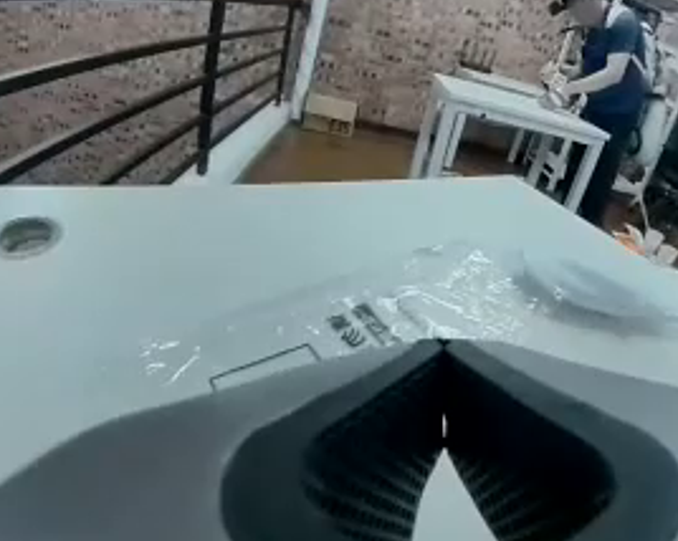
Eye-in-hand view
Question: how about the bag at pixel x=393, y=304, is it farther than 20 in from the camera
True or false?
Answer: false

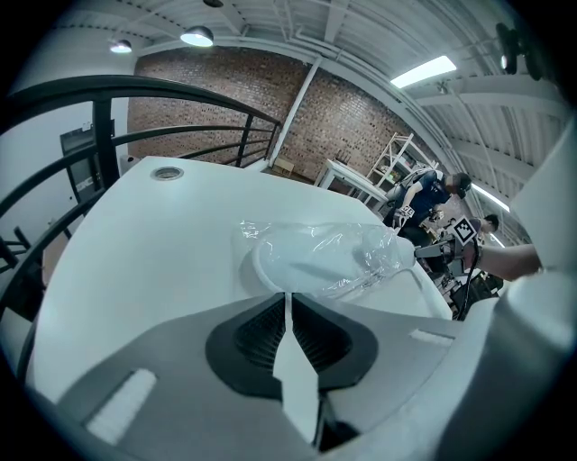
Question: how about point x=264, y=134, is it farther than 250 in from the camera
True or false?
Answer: false

